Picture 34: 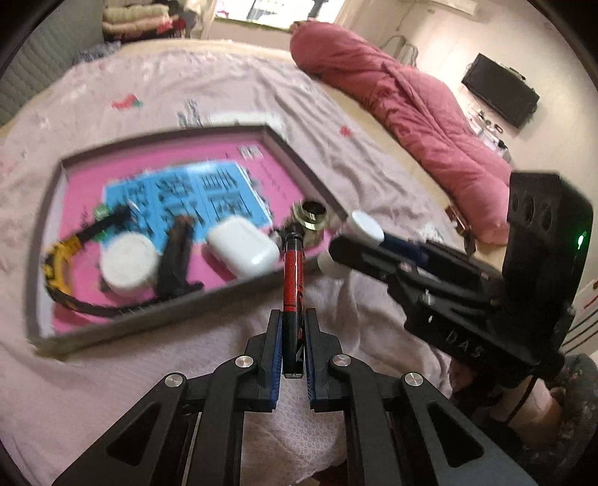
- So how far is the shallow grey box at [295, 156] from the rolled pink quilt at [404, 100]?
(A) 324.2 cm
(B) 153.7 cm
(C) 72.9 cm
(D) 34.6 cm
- C
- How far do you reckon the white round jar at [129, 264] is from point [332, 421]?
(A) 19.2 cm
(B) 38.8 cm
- A
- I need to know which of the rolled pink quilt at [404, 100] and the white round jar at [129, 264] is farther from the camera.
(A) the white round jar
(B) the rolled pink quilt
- B
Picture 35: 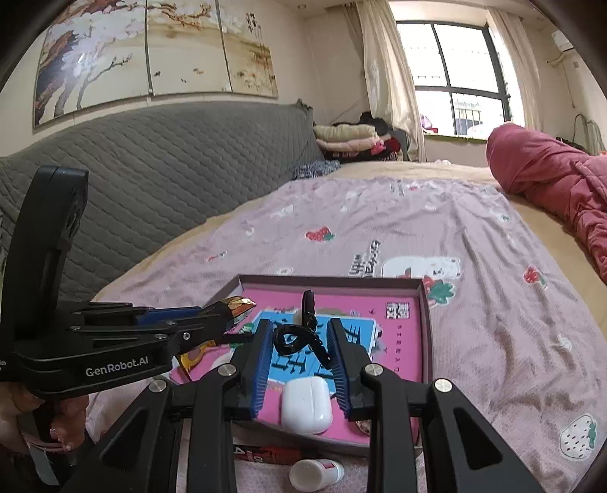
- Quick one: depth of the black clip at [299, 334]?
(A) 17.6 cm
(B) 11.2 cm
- B
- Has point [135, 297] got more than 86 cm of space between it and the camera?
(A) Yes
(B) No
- B
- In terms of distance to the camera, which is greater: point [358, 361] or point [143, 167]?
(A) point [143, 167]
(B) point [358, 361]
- A
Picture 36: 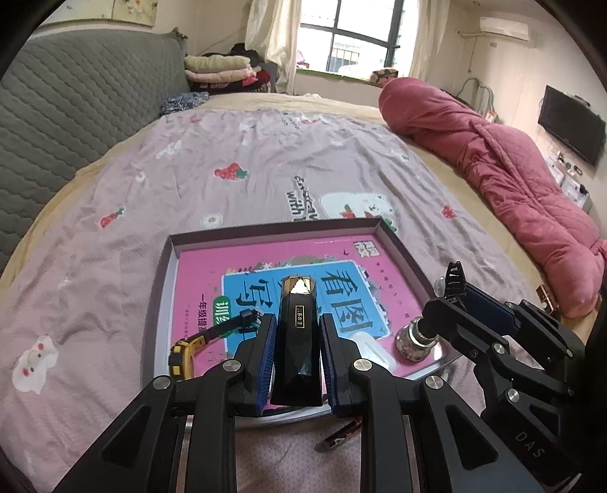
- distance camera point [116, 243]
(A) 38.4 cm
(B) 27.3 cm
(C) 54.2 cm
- B
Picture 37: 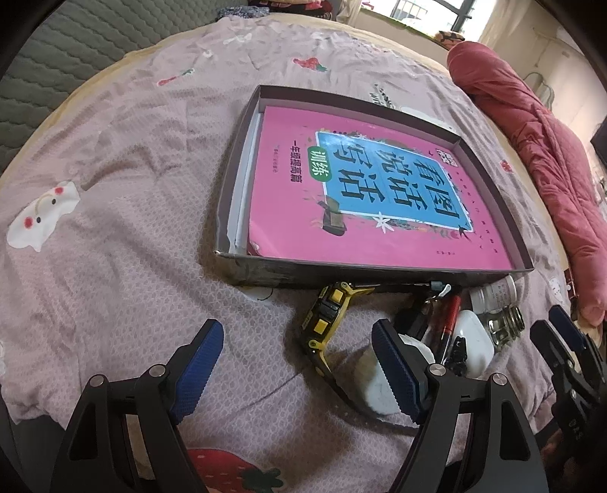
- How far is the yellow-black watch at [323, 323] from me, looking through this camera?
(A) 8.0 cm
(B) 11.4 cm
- B
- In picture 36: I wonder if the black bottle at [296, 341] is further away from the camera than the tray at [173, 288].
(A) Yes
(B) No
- B
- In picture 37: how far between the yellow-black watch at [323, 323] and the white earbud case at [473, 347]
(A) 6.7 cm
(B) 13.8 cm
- B
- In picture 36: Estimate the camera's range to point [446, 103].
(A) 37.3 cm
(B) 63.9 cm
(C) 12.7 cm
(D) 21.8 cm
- B
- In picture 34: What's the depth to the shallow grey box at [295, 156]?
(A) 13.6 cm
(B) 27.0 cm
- B
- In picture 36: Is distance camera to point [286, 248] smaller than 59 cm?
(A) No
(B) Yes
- B
